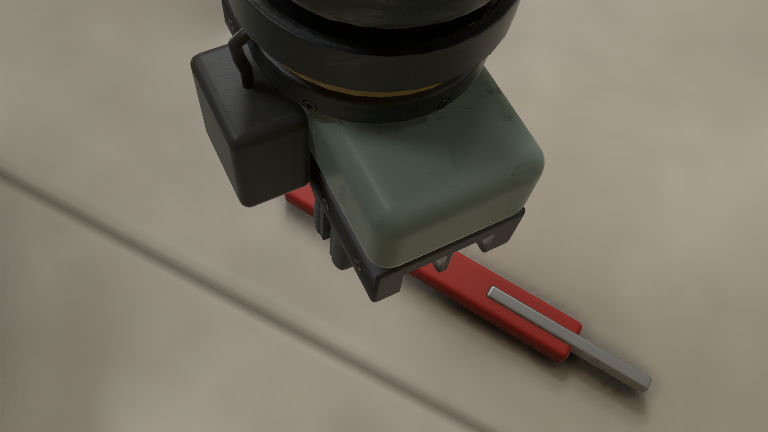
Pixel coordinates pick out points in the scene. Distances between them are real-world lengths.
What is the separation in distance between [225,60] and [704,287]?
300mm

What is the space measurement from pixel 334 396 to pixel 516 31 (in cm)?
25.2

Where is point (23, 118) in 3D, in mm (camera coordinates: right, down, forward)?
(-206, -56, 415)

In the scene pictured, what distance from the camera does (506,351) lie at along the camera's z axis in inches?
14.47

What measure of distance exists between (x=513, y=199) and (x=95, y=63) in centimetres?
33.5

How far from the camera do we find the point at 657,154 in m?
0.421

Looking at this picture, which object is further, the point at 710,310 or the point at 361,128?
the point at 710,310

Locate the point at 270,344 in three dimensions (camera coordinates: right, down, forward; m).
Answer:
(-0.057, 0.064, 0.364)

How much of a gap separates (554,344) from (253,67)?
0.230 m

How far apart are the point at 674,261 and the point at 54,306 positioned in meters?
0.326

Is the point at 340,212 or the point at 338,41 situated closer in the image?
the point at 338,41

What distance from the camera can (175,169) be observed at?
0.405 metres

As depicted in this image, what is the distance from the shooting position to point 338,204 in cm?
19.6

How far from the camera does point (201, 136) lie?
41.5 cm

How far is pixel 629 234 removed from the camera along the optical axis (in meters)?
0.399

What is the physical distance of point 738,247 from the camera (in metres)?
0.398

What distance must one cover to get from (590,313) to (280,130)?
0.812ft

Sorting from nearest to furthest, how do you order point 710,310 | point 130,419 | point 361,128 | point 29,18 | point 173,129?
point 361,128 < point 130,419 < point 710,310 < point 173,129 < point 29,18

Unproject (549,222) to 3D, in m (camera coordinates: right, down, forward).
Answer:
(0.091, 0.004, 0.400)

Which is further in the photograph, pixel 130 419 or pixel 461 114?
pixel 130 419

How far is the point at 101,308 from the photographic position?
0.369 m

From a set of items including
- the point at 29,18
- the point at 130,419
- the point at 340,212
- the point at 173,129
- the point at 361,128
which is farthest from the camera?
the point at 29,18

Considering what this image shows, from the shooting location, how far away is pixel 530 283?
1.260 ft
